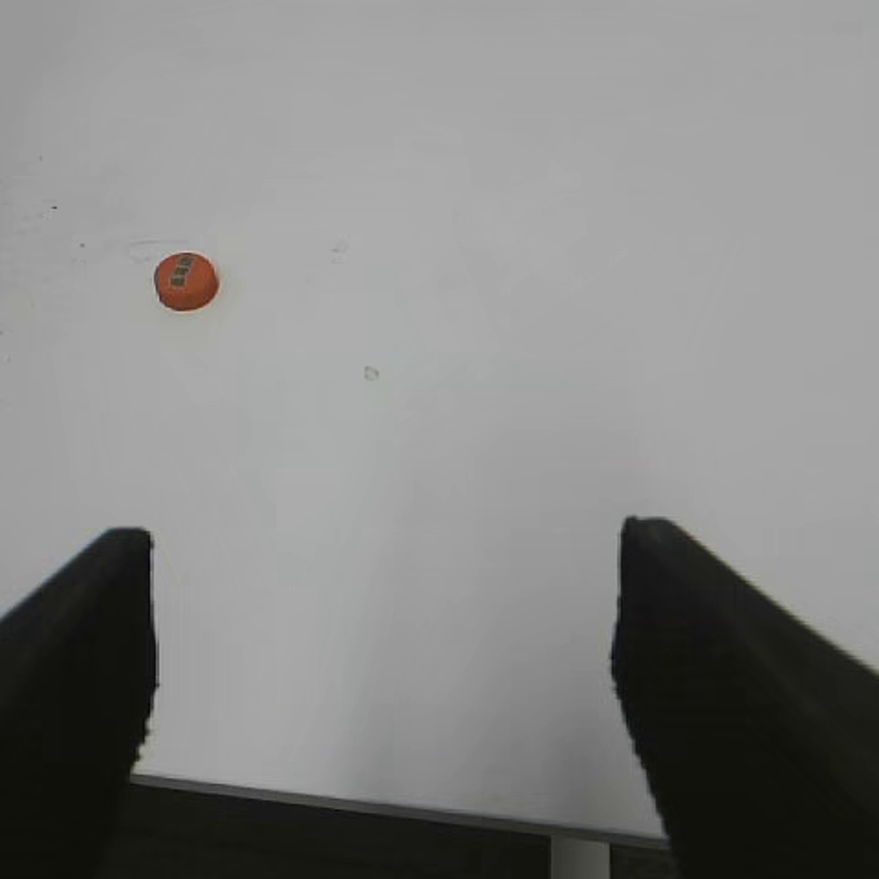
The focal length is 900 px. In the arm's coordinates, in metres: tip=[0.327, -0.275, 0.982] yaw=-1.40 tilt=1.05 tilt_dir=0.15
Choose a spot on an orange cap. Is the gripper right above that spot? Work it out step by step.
Orange cap: at (184, 275)
Going straight down, the gripper lands at: (358, 866)
Gap right in the image ≈ -0.085 m
Gap up in the image ≈ 0.253 m
Image right, in the arm's axes = (cos(yaw), sin(yaw)) = (cos(-1.40), sin(-1.40)) = (0.170, -0.985)
Image up, in the arm's axes = (-sin(yaw), cos(yaw)) = (0.985, 0.170)
Move = gap right × image right + gap up × image up = -0.085 × (0.170, -0.985) + 0.253 × (0.985, 0.170) = (0.235, 0.127) m
Goal = tip + move = (0.327, -0.275) + (0.235, 0.127) = (0.562, -0.148) m
Distance to move = √(0.235² + 0.127²) = 0.267 m
Lined up (within 0.02 m)? 0.267 ≥ 0.02, so no
